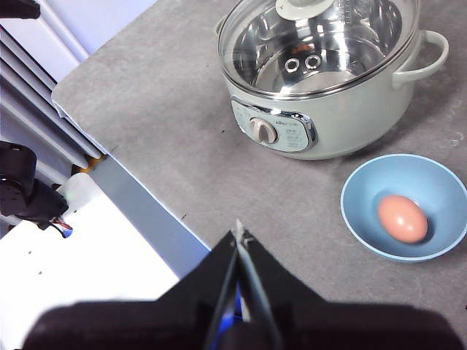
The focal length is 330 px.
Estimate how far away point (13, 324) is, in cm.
48.0
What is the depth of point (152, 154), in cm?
56.2
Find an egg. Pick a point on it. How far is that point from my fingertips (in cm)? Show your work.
Where the fingertips would meet: at (239, 237), depth ≈ 13.4 cm
Egg: at (403, 218), depth ≈ 35.3 cm
Ahead = object depth − fingertip depth = 35.3 − 13.4 = 21.9 cm
Right of the fingertips ≈ 17.5 cm
Down from the fingertips ≈ 2.2 cm
Straight-line distance = √(ahead² + right² + down²) = √(21.9² + 17.5² + 2.2²) = 28.1 cm
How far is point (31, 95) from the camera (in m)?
1.403
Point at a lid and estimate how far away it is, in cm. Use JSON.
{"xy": [274, 56], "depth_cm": 48.1}
